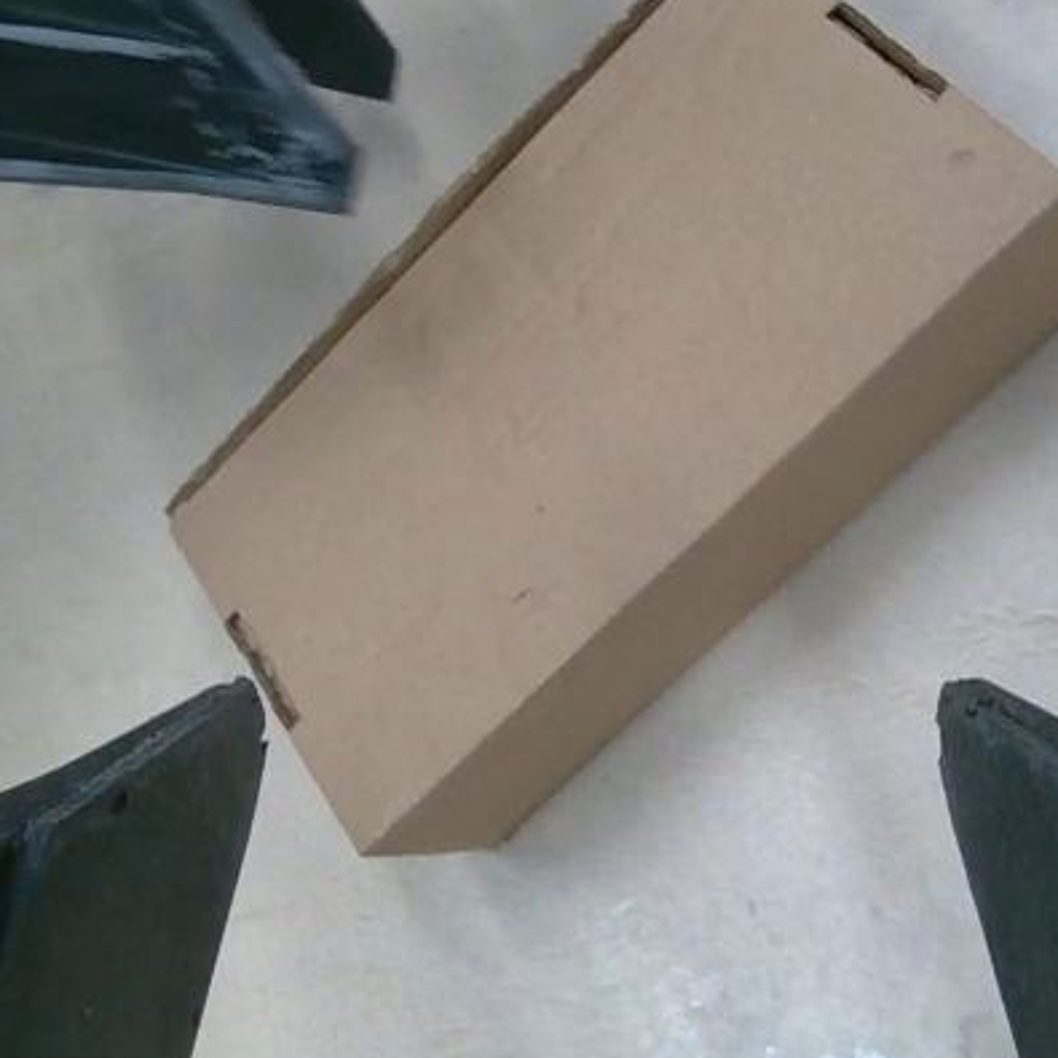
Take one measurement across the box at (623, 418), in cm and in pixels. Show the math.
Real size ≈ 10.9 cm
Endpoints: (432, 212), (776, 583)
Apparent size = √((776 - 432)² + (583 - 212)²) = 506 px
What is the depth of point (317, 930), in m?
0.28
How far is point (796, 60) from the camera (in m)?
0.22
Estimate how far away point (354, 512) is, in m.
0.24
